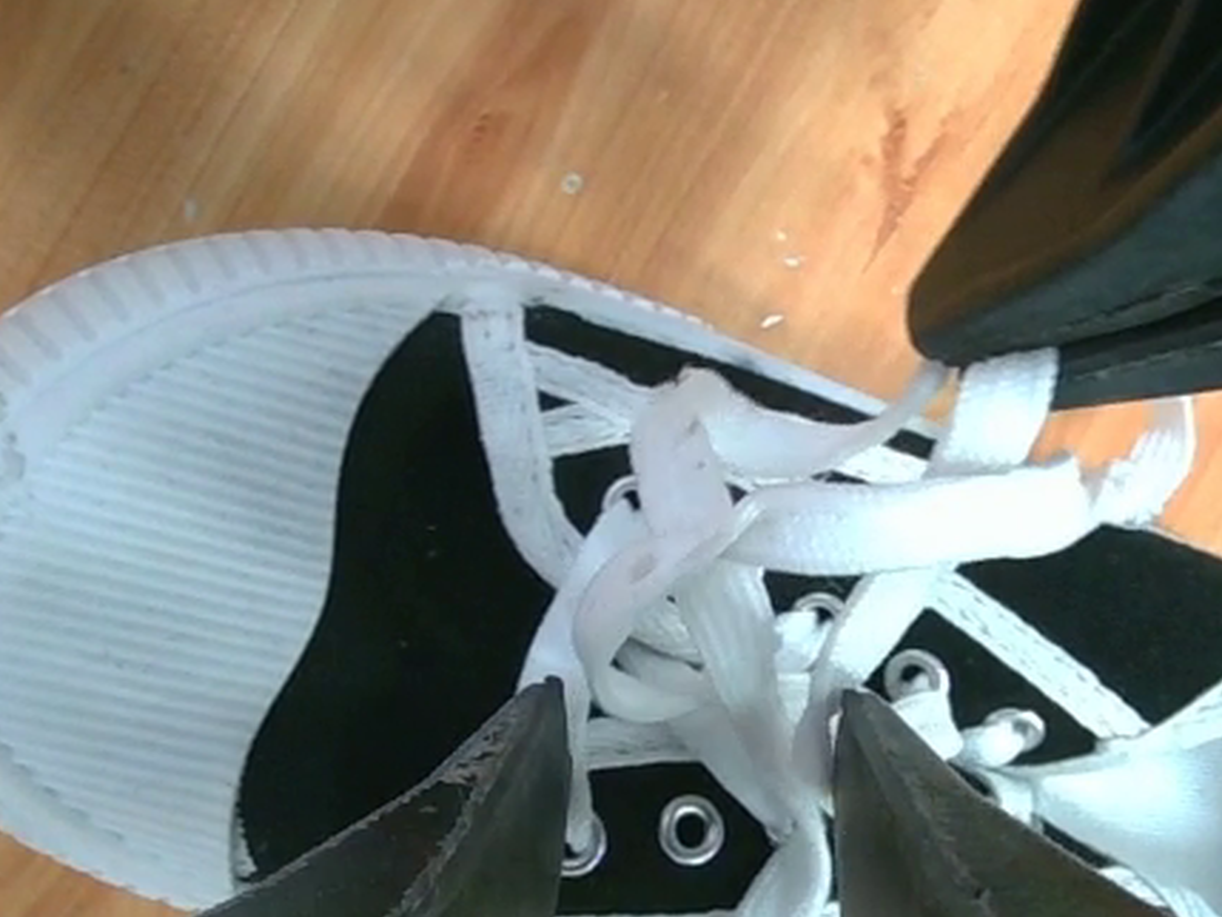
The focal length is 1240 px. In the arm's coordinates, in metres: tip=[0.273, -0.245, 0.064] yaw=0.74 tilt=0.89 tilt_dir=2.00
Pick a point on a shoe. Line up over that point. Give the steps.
Shoe: pixel (329, 479)
Where the gripper would land: (697, 714)
Gap right in the image ≈ -0.042 m
Gap up in the image ≈ 0.028 m
Image right, in the arm's axes = (cos(yaw), sin(yaw)) = (cos(0.74), sin(0.74)) = (0.738, 0.674)
Image up, in the arm's axes = (-sin(yaw), cos(yaw)) = (-0.674, 0.738)
Move = gap right × image right + gap up × image up = -0.042 × (0.738, 0.674) + 0.028 × (-0.674, 0.738) = (-0.050, -0.008) m
New position = tip + move = (0.273, -0.245) + (-0.050, -0.008) = (0.223, -0.253) m
Length of the move = √((-0.050)² + (-0.008)²) = 0.051 m
Lined up before the move (within 0.02 m)? 0.051 ≥ 0.02, so no
